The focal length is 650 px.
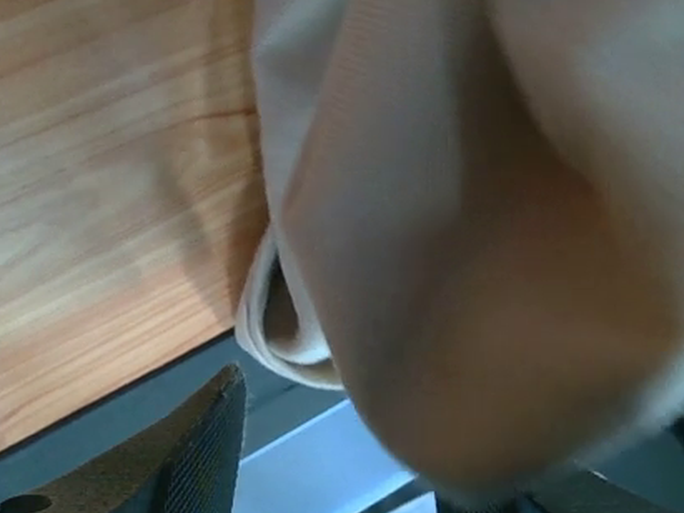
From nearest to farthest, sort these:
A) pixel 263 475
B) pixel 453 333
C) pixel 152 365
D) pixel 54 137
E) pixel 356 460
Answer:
pixel 453 333, pixel 54 137, pixel 152 365, pixel 263 475, pixel 356 460

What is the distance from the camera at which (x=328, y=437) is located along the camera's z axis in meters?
0.353

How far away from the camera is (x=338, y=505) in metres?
0.568

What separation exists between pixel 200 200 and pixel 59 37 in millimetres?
53

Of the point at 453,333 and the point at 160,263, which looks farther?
the point at 160,263

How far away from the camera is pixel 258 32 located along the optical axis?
11.6 centimetres

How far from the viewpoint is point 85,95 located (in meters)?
0.108

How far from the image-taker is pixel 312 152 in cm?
8.1

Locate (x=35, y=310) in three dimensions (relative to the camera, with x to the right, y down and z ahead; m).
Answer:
(-0.069, 0.012, 0.145)

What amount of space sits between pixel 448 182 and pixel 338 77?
17mm

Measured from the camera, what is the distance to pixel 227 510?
12.2 cm

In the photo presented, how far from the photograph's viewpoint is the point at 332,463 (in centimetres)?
41.1

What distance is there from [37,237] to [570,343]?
10.5 centimetres

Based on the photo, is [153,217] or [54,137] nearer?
[54,137]

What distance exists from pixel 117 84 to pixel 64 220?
33mm

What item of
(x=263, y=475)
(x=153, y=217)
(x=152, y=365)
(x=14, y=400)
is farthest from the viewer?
(x=263, y=475)

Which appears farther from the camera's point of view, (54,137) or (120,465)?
(54,137)

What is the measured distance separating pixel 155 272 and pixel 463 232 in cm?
10.3

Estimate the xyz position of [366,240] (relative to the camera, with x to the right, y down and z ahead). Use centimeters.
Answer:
(0.3, -0.2, 7.9)

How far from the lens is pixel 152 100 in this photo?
0.383 ft

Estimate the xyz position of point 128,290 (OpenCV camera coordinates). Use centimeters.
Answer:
(-5.2, 0.8, 15.8)

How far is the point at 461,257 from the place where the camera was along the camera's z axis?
7.5 cm

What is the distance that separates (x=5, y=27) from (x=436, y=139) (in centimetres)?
6.4
